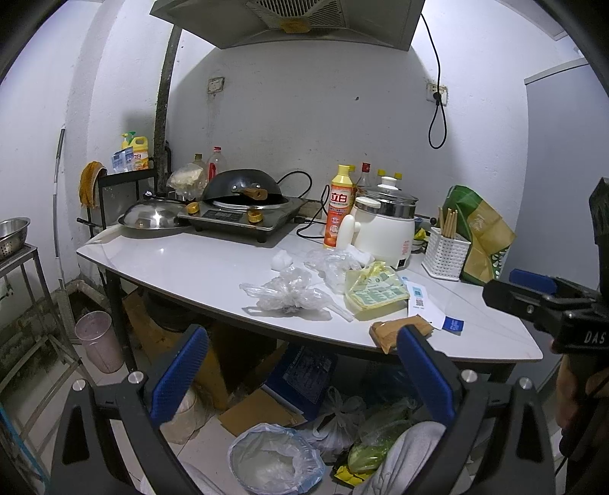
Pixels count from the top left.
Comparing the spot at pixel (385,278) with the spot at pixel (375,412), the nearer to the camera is the spot at pixel (385,278).
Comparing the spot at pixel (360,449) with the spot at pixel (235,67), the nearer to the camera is the spot at pixel (360,449).
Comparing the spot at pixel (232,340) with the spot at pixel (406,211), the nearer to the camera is the spot at pixel (406,211).
